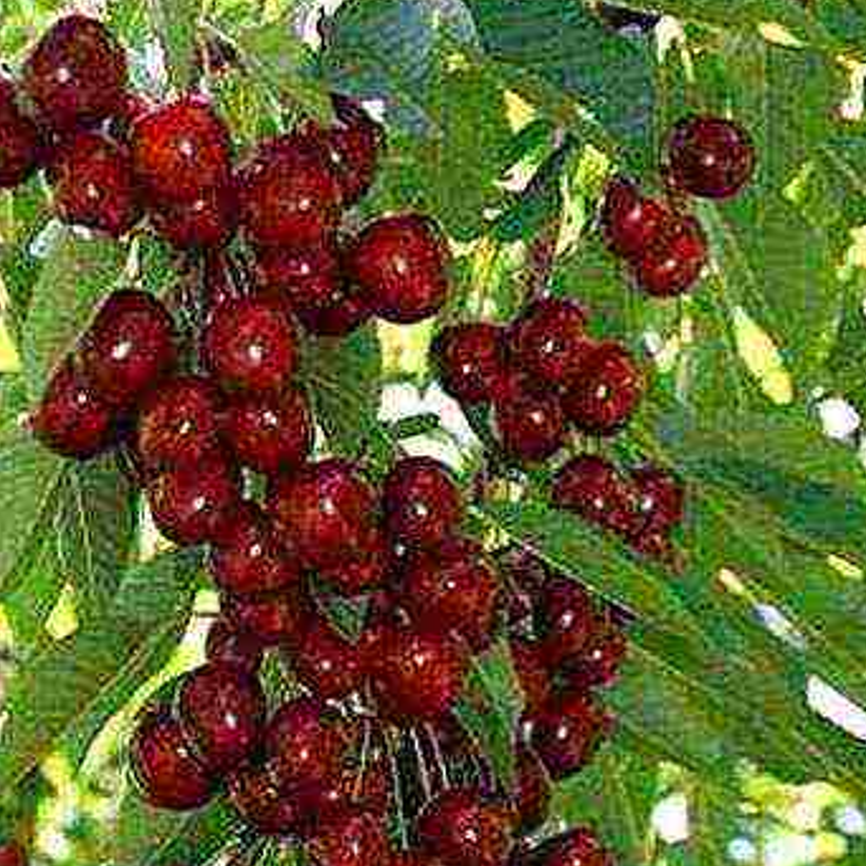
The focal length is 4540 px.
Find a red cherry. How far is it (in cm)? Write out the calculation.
Location: (127, 348)
Opposite edges: (107, 403), (145, 292)
Apparent size = sqrt((145 - 107)^2 + (403 - 292)^2) = 117 px
True size ≈ 2.3 cm
Distance from the camera = focal length * true size / apparent size = 4540 * 2.3 / 117 = 89.2 cm
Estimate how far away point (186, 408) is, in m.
0.87
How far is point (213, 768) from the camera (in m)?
0.91
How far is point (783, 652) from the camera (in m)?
1.01
